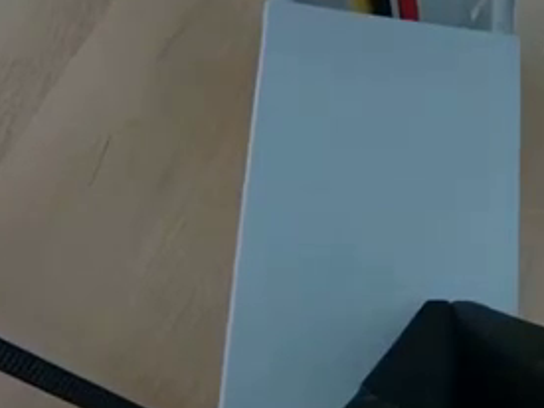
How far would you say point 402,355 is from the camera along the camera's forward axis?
75mm

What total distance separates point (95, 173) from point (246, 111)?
3.7 centimetres

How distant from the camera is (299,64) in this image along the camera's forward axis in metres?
0.110

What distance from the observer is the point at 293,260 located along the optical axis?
101 millimetres

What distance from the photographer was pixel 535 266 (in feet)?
0.482

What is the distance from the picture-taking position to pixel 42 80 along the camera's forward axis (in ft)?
0.531

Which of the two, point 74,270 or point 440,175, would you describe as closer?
point 440,175

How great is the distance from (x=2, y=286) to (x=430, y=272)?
97mm

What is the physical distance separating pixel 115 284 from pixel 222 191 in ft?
0.102

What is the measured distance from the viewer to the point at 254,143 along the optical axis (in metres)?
0.106

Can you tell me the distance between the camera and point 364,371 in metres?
0.095

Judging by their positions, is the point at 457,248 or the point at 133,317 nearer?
the point at 457,248

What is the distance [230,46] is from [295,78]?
58 mm

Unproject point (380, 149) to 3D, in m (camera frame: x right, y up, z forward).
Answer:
(0.018, 0.009, 0.105)

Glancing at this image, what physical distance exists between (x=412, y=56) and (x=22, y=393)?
0.347 feet

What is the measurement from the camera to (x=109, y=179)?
0.510ft

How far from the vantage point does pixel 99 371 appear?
0.145m

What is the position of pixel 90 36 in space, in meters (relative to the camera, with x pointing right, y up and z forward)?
(-0.042, 0.040, 0.164)

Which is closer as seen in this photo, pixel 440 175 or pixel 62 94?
pixel 440 175

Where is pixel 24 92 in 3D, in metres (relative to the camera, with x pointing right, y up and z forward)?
(-0.055, 0.025, 0.161)

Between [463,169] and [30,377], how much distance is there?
0.332 ft
